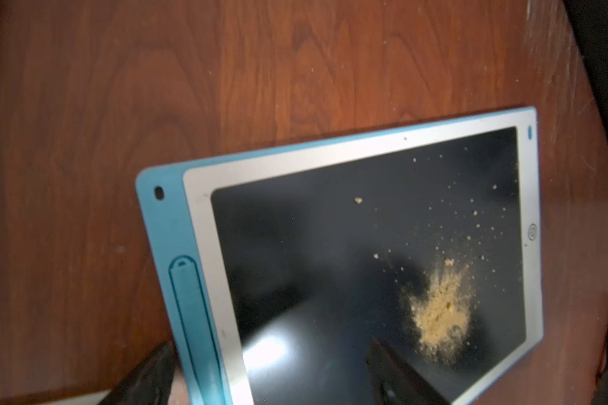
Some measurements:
Is the robot's tool lined up with the tablet near 317,245, allowing 4 cm of error?
1: Yes
2: No
1
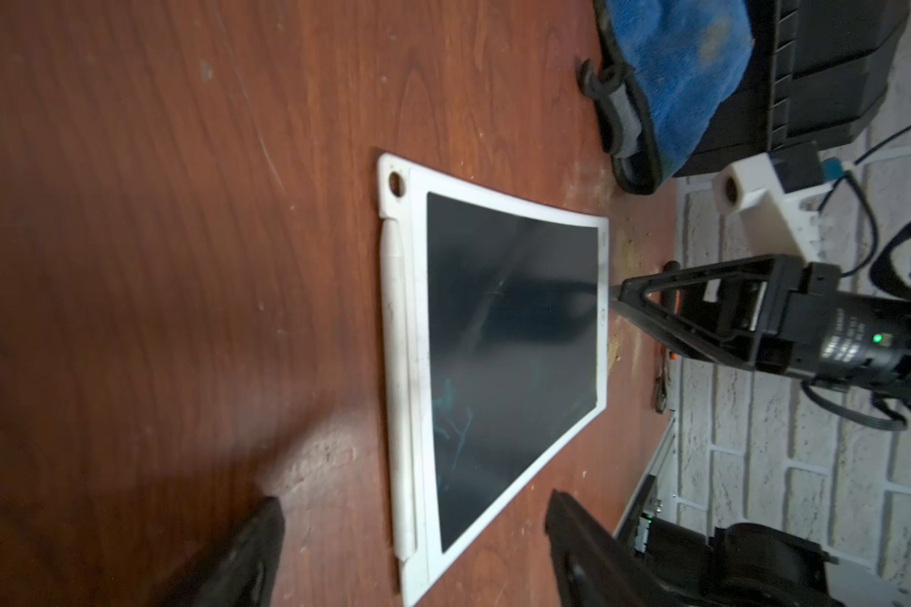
Is the robot's tool lined up with the white-framed tablet near 494,264, allowing 2 cm of error?
1: No
2: Yes
1
